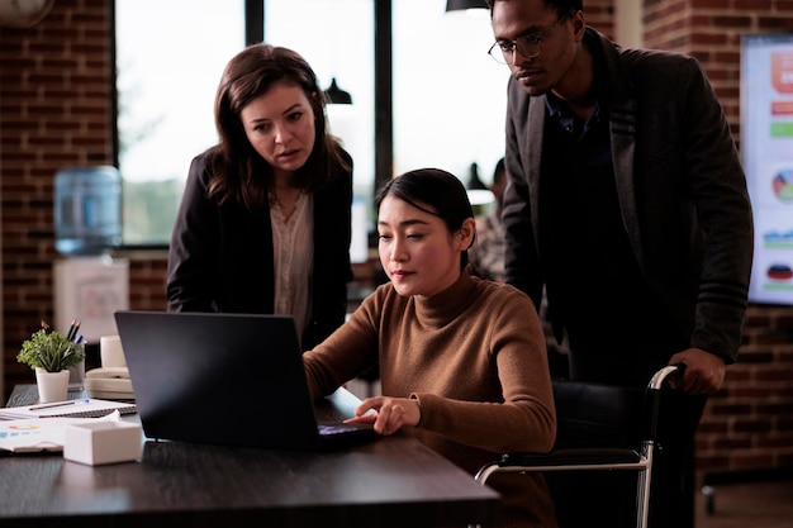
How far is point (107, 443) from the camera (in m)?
3.269
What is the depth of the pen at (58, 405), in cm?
392.3
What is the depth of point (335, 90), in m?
7.091
